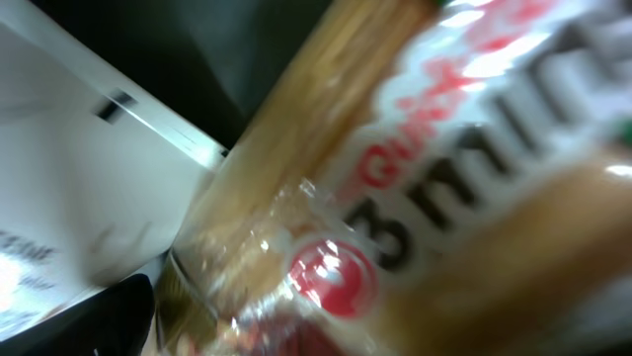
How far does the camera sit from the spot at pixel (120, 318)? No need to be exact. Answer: 3 inches
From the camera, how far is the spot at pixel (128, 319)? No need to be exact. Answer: 3 inches
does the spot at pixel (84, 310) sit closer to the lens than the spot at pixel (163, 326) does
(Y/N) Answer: Y
